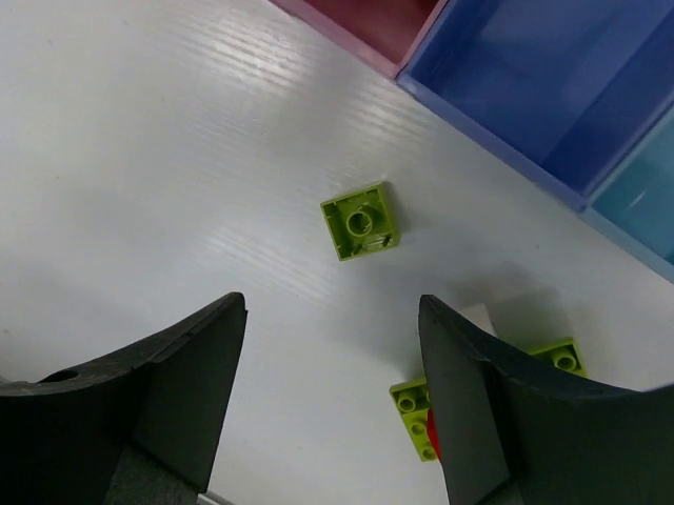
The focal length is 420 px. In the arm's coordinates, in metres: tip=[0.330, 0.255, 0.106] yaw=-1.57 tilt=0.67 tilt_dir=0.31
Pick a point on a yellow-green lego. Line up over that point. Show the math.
Yellow-green lego: at (411, 397)
Going straight down, the gripper lands at: (366, 258)
Offset right in the picture ≈ 0.027 m
Offset up in the picture ≈ -0.072 m
Picture right, in the arm's axes = (cos(yaw), sin(yaw)) = (cos(-1.57), sin(-1.57)) = (0.001, -1.000)
Picture up, in the arm's axes = (-sin(yaw), cos(yaw)) = (1.000, 0.001)
Move = offset right * picture right + offset up * picture up = 0.027 * (0.001, -1.000) + (-0.072) * (1.000, 0.001) = (-0.072, -0.027) m
Target = tip + move = (0.330, 0.255) + (-0.072, -0.027) = (0.258, 0.228) m
Length of the move = sqrt((-0.072)^2 + (-0.027)^2) = 0.077 m
Lined up before the move (within 0.02 m)? 0.077 >= 0.02, so no
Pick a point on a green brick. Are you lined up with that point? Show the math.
Green brick: at (359, 218)
Going straight down, the gripper lands at: (366, 258)
Offset right in the picture ≈ -0.004 m
Offset up in the picture ≈ 0.020 m
Picture right, in the arm's axes = (cos(yaw), sin(yaw)) = (cos(-1.57), sin(-1.57)) = (0.001, -1.000)
Picture up, in the arm's axes = (-sin(yaw), cos(yaw)) = (1.000, 0.001)
Move = offset right * picture right + offset up * picture up = -0.004 * (0.001, -1.000) + 0.020 * (1.000, 0.001) = (0.020, 0.004) m
Target = tip + move = (0.330, 0.255) + (0.020, 0.004) = (0.350, 0.259) m
Length of the move = sqrt(0.020^2 + 0.004^2) = 0.02040 m
Lined up (within 0.02 m)? 0.02040 >= 0.02, so no
